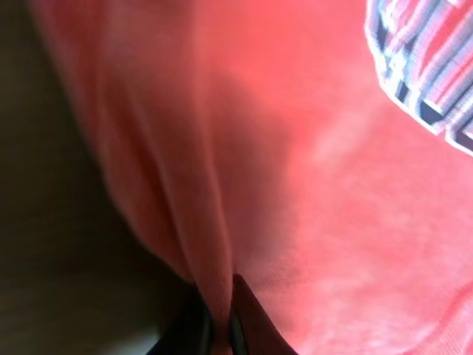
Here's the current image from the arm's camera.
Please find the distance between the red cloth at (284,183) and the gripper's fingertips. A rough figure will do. 4 cm.
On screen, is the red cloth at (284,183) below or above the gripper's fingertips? Above.
